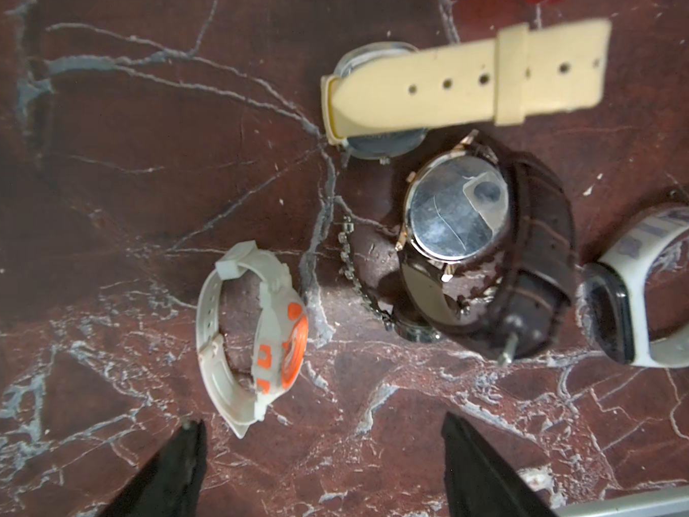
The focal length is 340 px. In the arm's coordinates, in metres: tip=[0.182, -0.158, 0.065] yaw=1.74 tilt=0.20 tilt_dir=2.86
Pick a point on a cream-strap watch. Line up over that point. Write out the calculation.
Cream-strap watch: at (465, 79)
Spot straight below the gripper: (312, 326)
Gap right in the image ≈ 0.029 m
Gap up in the image ≈ 0.085 m
Image right, in the arm's axes = (cos(yaw), sin(yaw)) = (cos(1.74), sin(1.74)) = (-0.168, 0.986)
Image up, in the arm's axes = (-sin(yaw), cos(yaw)) = (-0.986, -0.168)
Move = gap right × image right + gap up × image up = 0.029 × (-0.168, 0.986) + 0.085 × (-0.986, -0.168) = (-0.089, 0.014) m
Target = tip + move = (0.182, -0.158) + (-0.089, 0.014) = (0.093, -0.144) m
Distance to move = √((-0.089)² + 0.014²) = 0.090 m
Lined up already (within 0.02 m)? 0.090 ≥ 0.02, so no
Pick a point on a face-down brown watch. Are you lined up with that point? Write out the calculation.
Face-down brown watch: at (470, 233)
Spot straight below the gripper: (312, 326)
Gap right in the image ≈ 0.061 m
Gap up in the image ≈ 0.040 m
Image right, in the arm's axes = (cos(yaw), sin(yaw)) = (cos(1.74), sin(1.74)) = (-0.168, 0.986)
Image up, in the arm's axes = (-sin(yaw), cos(yaw)) = (-0.986, -0.168)
Move = gap right × image right + gap up × image up = 0.061 × (-0.168, 0.986) + 0.040 × (-0.986, -0.168) = (-0.050, 0.053) m
Target = tip + move = (0.182, -0.158) + (-0.050, 0.053) = (0.132, -0.105) m
Distance to move = √((-0.050)² + 0.053²) = 0.073 m
Lined up (within 0.02 m)? 0.073 ≥ 0.02, so no
